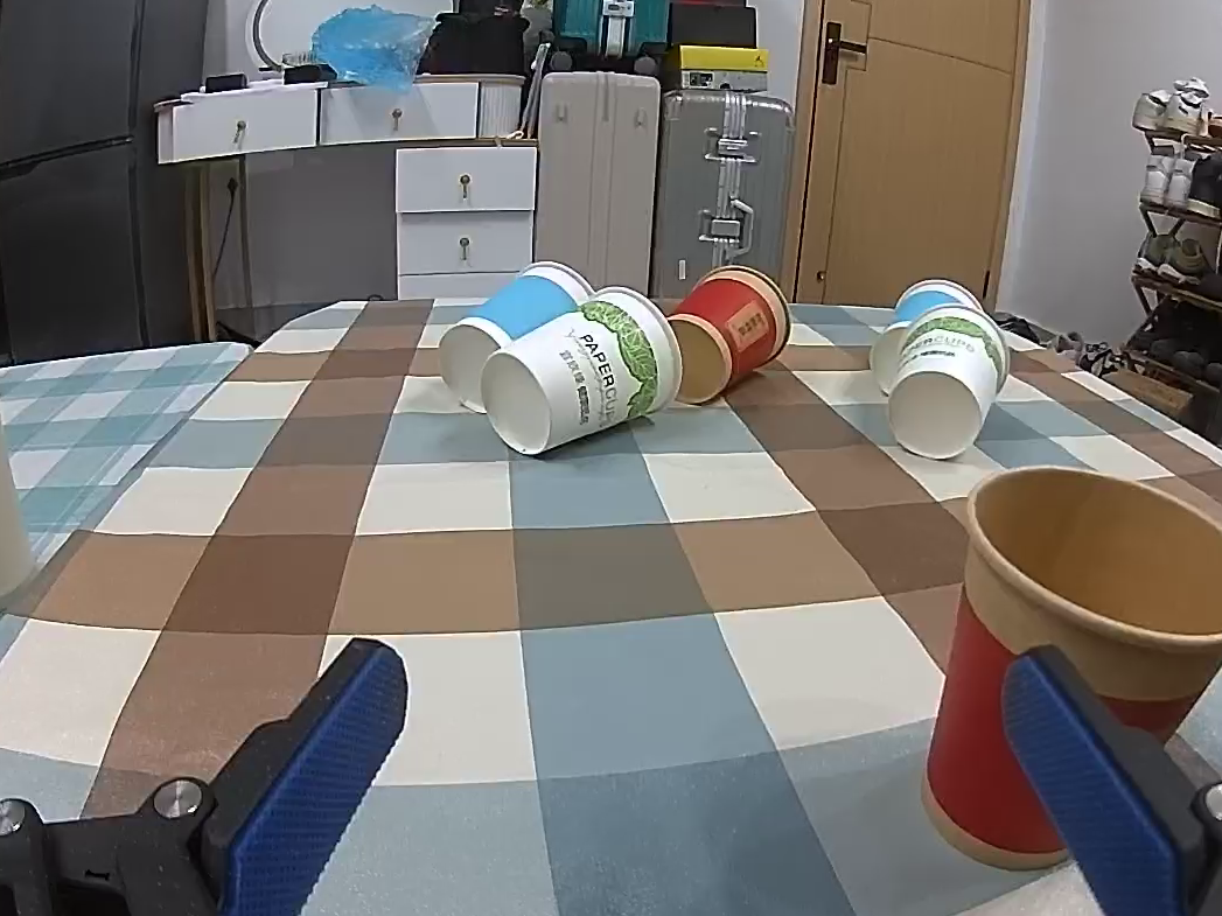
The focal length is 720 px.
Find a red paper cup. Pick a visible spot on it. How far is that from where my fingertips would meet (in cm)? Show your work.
Where the fingertips would meet: at (702, 629), depth ≈ 13.1 cm
Red paper cup: at (731, 324), depth ≈ 42.6 cm
Ahead = object depth − fingertip depth = 42.6 − 13.1 = 29.5 cm
Right of the fingertips ≈ 1.6 cm
Down from the fingertips ≈ -10.5 cm
Distance = √(ahead² + right² + down²) = √(29.5² + 1.6² + (-10.5)²) = 31.4 cm
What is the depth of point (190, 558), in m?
0.236
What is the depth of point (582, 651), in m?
0.224
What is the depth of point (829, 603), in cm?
25.9
